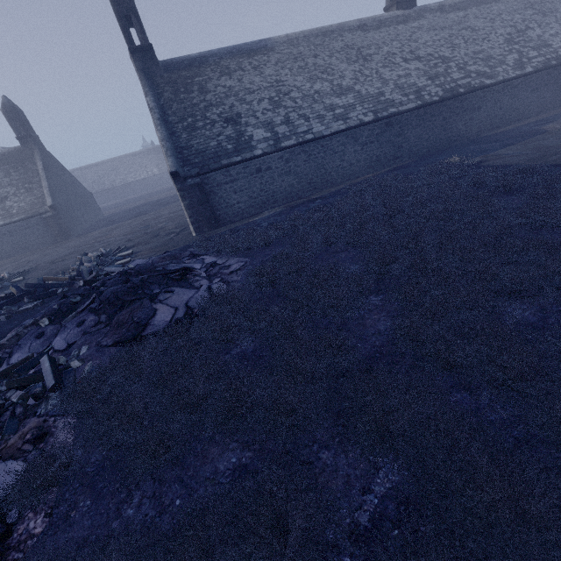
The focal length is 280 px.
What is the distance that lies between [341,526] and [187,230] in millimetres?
15985

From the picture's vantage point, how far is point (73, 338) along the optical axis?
7402 mm

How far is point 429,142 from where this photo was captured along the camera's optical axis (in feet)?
58.5

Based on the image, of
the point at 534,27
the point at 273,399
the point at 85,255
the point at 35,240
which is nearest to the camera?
the point at 273,399

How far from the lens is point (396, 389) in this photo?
137 inches

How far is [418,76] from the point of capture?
17578 mm

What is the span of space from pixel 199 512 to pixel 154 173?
2999 inches

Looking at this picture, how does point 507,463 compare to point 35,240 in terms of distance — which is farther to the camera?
point 35,240

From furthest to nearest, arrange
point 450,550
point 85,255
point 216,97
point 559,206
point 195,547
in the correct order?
point 216,97 → point 85,255 → point 559,206 → point 195,547 → point 450,550

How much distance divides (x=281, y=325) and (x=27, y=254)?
29929mm

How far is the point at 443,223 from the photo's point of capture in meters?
7.68

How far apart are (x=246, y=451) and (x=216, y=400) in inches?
30.5

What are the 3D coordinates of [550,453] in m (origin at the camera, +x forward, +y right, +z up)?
(2.55, 2.46, -1.57)

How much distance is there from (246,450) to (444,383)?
2732mm

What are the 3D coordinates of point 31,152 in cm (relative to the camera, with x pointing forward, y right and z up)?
(2783, -2465, 1265)

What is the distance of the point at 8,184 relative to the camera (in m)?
26.3

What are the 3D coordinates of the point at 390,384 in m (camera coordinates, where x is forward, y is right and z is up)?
(3.56, 1.40, -1.32)

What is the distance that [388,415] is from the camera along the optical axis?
313 centimetres

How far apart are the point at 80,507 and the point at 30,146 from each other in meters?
36.6

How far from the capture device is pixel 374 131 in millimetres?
16391

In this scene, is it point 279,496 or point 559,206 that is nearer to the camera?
point 279,496

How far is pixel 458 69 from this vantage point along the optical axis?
18062mm

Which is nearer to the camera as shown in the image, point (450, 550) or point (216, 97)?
point (450, 550)
